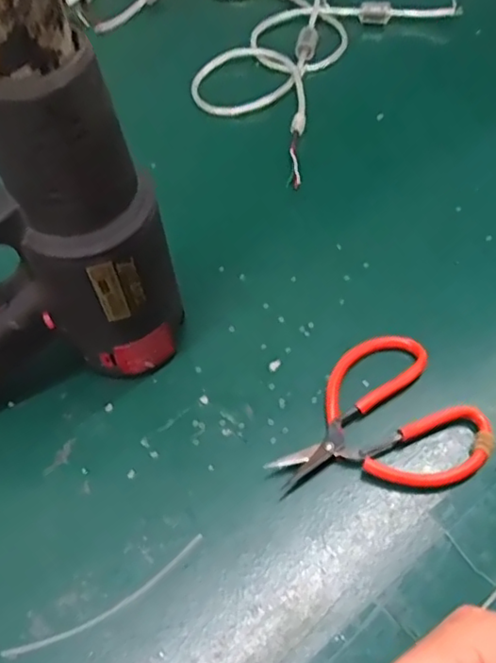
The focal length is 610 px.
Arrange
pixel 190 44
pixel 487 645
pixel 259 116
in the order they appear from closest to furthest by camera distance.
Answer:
1. pixel 487 645
2. pixel 259 116
3. pixel 190 44

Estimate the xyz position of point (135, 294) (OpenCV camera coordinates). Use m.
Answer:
(-0.058, -0.019, 0.314)

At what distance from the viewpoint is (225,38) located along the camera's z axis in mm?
563

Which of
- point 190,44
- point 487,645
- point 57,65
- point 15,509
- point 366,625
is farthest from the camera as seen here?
point 190,44

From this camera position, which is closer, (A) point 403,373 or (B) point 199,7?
(A) point 403,373

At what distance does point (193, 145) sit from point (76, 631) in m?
0.355

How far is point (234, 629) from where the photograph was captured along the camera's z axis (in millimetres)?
279

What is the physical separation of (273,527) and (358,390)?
0.095m

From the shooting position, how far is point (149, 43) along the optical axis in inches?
22.66

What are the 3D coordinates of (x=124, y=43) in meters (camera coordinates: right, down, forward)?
(-0.113, -0.260, 0.572)

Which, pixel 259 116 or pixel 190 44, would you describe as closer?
pixel 259 116

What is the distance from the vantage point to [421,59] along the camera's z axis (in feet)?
1.746

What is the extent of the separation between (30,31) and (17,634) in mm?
261

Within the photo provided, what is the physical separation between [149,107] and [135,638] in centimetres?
40.6

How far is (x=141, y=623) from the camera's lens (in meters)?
0.283

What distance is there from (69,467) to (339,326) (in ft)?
0.597

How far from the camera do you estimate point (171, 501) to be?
1.041ft

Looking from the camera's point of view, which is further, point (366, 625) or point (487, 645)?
point (366, 625)

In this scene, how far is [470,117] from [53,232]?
35.2 centimetres

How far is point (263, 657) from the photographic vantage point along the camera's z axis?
271 millimetres

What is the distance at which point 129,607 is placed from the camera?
0.287m

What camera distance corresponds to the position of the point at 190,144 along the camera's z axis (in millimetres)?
486

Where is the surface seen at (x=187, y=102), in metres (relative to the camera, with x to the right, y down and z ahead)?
(-0.050, -0.187, 0.515)
